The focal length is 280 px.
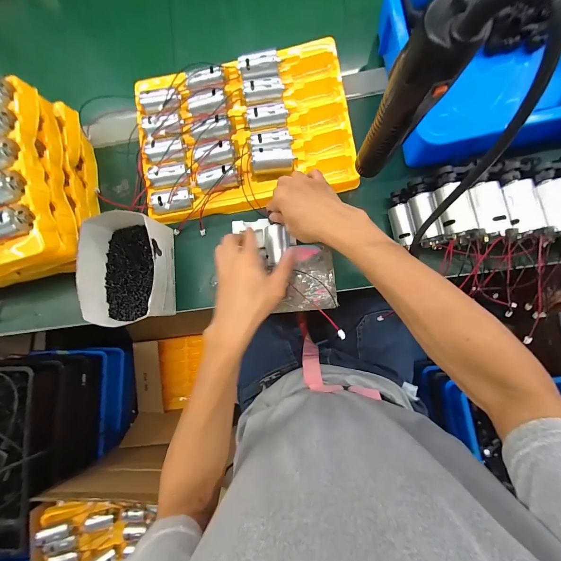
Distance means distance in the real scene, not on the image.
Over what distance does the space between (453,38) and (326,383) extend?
45.4 centimetres

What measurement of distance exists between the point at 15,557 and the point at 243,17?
1.345 m

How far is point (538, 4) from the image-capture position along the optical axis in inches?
15.05

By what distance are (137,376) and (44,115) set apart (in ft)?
2.751

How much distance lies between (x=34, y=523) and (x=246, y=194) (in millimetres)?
871

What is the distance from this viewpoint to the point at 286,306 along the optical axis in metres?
0.405

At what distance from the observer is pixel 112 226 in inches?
16.87

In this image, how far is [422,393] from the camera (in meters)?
0.508

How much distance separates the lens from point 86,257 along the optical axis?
38.5cm

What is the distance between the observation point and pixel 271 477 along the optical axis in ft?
0.889

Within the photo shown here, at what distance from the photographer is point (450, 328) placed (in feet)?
0.850

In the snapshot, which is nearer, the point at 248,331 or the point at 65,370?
the point at 248,331

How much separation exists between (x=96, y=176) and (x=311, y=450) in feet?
1.739

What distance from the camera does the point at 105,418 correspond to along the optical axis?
0.878m

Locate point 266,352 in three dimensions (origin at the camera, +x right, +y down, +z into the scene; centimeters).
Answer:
(-2.8, 14.3, 54.6)

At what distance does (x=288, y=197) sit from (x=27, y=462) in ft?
2.811

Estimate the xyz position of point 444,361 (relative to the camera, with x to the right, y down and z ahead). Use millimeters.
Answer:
(164, 81, 276)

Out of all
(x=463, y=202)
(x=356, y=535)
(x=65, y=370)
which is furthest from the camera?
(x=65, y=370)

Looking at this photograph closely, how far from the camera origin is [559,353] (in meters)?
0.771

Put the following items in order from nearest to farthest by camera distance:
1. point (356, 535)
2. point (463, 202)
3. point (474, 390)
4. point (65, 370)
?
point (356, 535), point (474, 390), point (463, 202), point (65, 370)

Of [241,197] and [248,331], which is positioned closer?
[248,331]

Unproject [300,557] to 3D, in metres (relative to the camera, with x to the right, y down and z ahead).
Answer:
(0.013, 0.181, 0.180)
